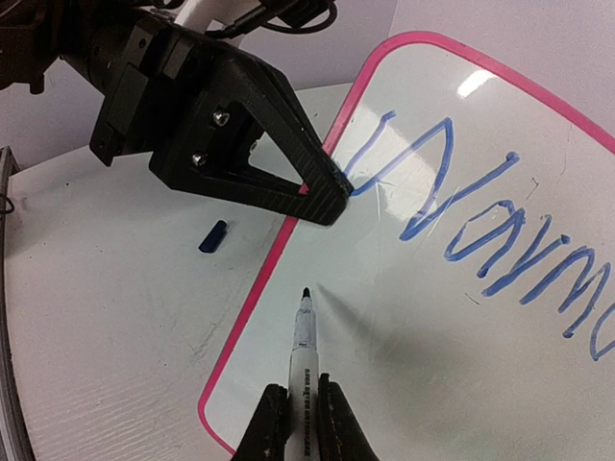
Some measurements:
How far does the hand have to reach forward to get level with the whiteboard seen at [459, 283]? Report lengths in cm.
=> 3.9
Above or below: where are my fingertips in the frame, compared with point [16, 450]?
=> above
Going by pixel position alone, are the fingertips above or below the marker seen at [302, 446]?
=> above
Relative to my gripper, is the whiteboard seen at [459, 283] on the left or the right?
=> right
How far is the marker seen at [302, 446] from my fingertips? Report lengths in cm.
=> 2.2
